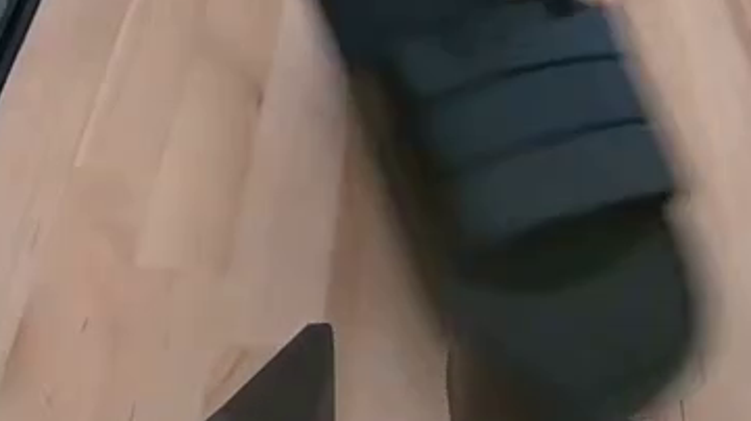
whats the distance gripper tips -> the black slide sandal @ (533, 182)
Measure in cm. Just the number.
11.1

